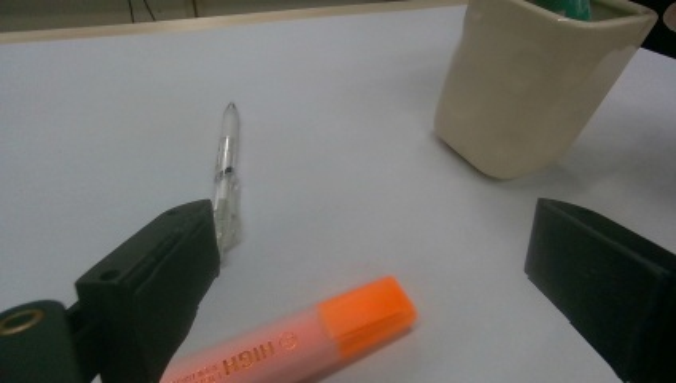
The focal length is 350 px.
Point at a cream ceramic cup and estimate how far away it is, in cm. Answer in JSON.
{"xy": [538, 64], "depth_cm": 18.2}
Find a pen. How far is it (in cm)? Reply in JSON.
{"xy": [227, 185], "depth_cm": 20.3}
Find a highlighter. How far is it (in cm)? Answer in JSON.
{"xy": [287, 351], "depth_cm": 13.5}
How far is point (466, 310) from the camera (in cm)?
17.1
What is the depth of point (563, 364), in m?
0.157
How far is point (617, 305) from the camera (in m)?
0.065
